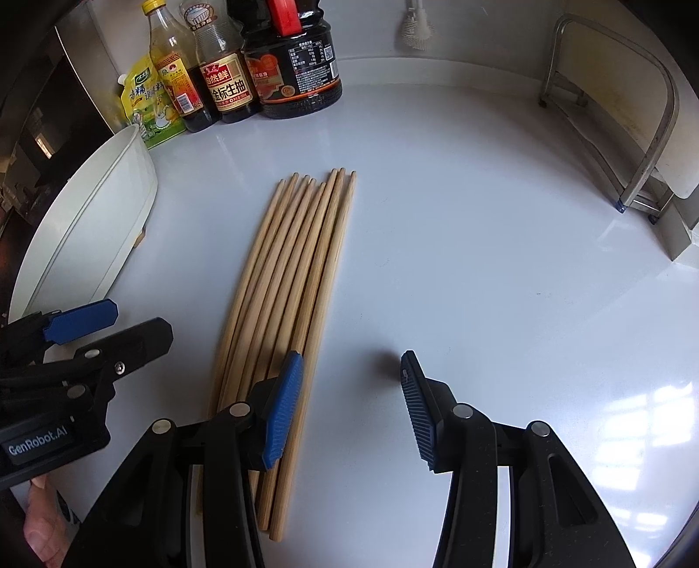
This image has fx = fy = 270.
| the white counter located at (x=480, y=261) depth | 0.145 m. |
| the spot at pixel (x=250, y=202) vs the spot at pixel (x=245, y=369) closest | The spot at pixel (x=245, y=369). |
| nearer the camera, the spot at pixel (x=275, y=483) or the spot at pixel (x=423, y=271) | The spot at pixel (x=275, y=483). |
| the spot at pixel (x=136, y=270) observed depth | 0.183 m. |
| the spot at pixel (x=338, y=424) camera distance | 0.118 m. |
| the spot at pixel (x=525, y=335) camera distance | 0.123 m. |
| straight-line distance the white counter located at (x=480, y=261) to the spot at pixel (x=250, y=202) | 0.170 m. |
